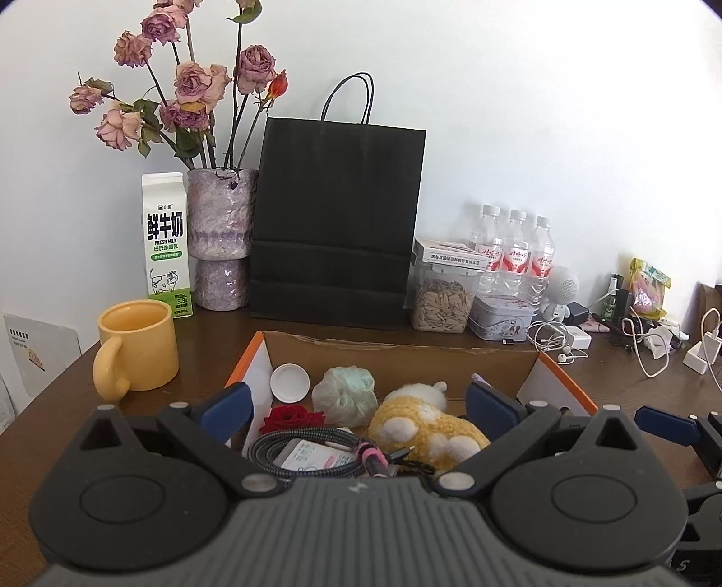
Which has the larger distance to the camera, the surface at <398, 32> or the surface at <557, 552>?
the surface at <398, 32>
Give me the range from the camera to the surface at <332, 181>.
about 49.2 cm
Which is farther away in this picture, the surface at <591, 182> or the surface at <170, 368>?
the surface at <591, 182>
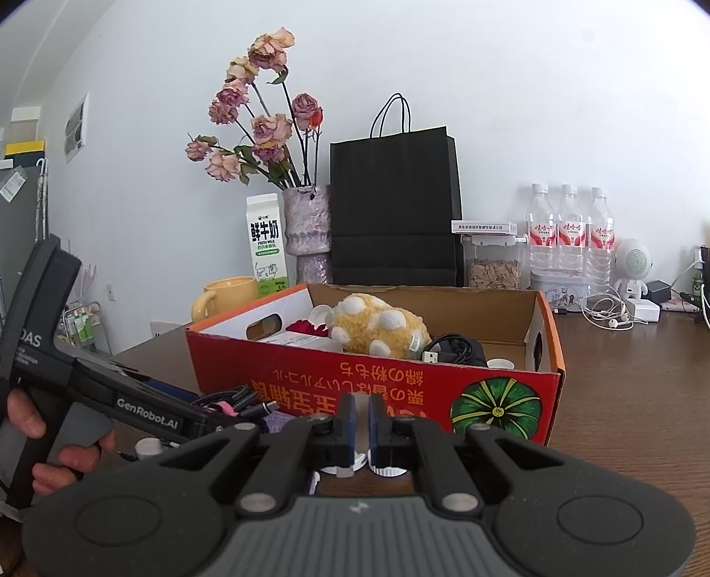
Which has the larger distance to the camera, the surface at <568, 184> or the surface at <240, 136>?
the surface at <240, 136>
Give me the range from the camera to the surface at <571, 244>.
about 55.5 cm
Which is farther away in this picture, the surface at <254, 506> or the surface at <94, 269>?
the surface at <94, 269>
